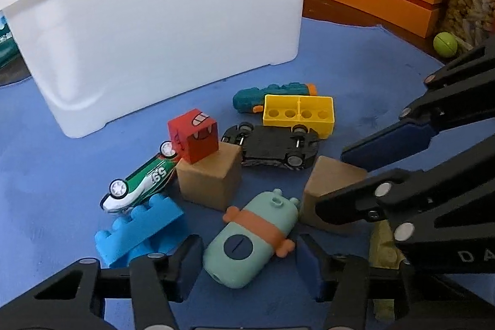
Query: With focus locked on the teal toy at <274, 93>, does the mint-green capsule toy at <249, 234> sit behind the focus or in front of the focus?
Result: in front of the focus
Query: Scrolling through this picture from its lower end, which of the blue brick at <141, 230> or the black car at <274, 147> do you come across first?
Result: the blue brick
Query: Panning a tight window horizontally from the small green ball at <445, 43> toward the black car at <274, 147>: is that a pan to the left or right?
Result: left
